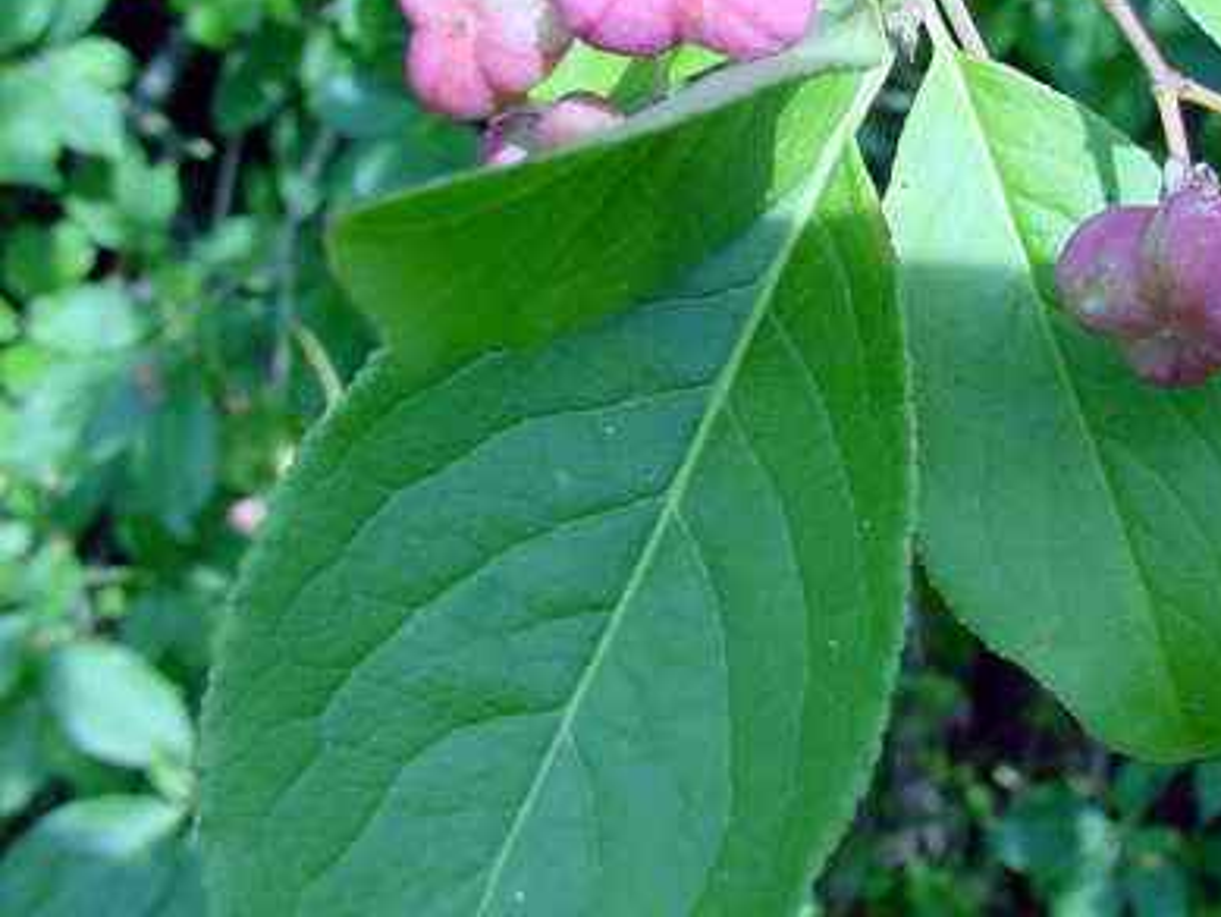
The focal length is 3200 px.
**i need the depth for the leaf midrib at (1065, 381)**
about 180 mm

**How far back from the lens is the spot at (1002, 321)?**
about 180 mm

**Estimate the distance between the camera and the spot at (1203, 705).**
about 179 mm

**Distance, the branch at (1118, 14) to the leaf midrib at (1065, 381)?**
about 21 mm

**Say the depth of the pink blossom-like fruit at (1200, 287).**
about 164 mm

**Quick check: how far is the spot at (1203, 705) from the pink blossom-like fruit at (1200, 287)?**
about 28 mm

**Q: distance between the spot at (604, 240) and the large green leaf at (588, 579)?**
about 21 mm

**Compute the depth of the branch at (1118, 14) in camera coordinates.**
about 178 mm

